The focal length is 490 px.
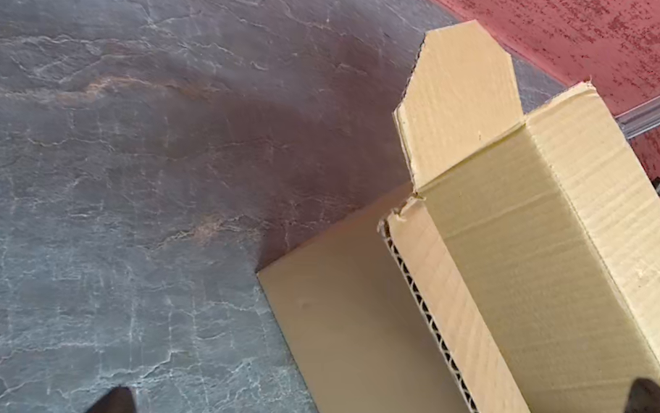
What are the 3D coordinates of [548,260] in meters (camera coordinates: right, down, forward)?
(0.151, 0.034, 0.331)

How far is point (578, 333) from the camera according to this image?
334 millimetres

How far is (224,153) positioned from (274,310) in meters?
0.111

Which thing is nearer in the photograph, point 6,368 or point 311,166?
point 6,368

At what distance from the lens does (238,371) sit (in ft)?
1.092

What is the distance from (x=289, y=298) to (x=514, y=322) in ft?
0.552

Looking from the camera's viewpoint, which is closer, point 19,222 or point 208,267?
point 19,222

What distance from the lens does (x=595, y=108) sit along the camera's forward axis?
1.037 feet

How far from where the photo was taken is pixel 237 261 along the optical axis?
13.87 inches

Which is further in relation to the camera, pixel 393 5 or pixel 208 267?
pixel 393 5

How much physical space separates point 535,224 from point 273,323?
0.189m

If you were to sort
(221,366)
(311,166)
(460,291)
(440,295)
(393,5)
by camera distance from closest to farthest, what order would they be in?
(440,295), (460,291), (221,366), (311,166), (393,5)

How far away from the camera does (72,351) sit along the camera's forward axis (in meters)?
0.288

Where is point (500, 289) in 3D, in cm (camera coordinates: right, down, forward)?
(12.8, 5.6, 36.5)

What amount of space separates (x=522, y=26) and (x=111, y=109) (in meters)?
0.574

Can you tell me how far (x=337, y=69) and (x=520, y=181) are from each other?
0.216 meters

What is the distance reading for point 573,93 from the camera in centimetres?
31.0

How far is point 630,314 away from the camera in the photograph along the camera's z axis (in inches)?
12.01

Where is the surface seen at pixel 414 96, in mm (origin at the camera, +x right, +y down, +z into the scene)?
(41, -50, 229)

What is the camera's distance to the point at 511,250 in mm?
346

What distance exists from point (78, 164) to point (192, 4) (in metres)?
0.156

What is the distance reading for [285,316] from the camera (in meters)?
0.342

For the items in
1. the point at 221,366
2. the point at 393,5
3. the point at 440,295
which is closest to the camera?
the point at 440,295
